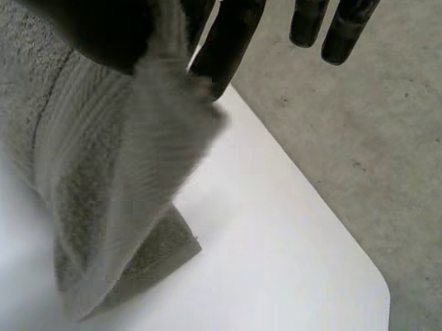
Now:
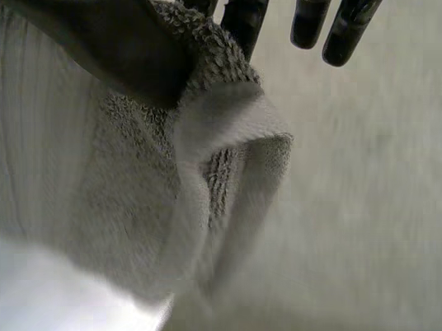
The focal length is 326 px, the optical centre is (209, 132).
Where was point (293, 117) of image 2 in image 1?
[439, 224]
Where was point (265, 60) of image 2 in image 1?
[397, 170]
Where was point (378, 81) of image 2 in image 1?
out of view
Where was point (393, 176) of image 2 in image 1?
out of view
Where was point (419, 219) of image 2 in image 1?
out of view
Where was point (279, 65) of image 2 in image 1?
[413, 174]
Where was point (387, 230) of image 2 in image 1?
out of view
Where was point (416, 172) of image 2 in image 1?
out of view
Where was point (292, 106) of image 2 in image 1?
[435, 213]
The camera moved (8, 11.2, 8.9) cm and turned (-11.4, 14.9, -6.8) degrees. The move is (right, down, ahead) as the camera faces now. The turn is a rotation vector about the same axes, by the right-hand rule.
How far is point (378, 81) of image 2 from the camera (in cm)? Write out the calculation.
Match in image 1: out of view, so can't triangulate
Depth ≈ 57.2 cm
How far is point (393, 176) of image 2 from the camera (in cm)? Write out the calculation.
Match in image 1: out of view, so can't triangulate
Depth ≈ 60.6 cm
